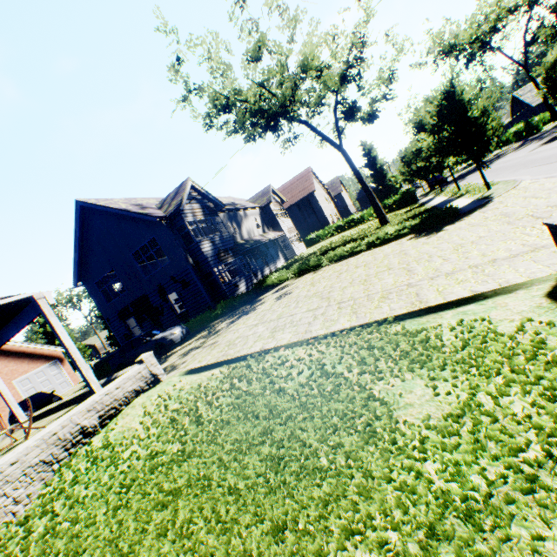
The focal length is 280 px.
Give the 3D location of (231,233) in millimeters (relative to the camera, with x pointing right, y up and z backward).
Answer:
(-4111, 3885, -24141)

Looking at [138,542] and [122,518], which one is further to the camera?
[122,518]

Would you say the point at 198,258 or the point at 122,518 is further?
the point at 198,258

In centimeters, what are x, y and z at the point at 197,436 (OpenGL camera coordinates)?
(-150, -291, -514)

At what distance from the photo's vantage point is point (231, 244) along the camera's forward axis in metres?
21.2

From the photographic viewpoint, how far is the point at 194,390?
7.03 m

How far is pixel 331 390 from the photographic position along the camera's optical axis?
464 centimetres

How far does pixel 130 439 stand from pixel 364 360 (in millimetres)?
5333

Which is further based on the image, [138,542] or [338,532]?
[138,542]

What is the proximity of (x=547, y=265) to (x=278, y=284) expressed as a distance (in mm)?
13358

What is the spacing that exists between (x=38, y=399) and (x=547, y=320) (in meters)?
22.6

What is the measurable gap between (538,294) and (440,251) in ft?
15.4

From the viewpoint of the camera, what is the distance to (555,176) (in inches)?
437

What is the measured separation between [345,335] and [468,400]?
3.11 metres

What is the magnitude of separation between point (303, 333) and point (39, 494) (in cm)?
654

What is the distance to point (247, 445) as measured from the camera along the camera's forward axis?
4.22 meters

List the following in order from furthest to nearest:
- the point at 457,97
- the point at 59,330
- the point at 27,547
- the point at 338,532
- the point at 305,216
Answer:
the point at 305,216 > the point at 457,97 > the point at 59,330 > the point at 27,547 > the point at 338,532

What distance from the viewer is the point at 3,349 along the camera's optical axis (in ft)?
75.7

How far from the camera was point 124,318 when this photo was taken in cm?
2166

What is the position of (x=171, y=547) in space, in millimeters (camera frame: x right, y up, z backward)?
(-1255, -3145, -3252)

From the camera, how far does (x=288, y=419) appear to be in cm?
444

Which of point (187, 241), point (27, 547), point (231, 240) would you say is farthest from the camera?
point (187, 241)

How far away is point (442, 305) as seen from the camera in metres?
5.79
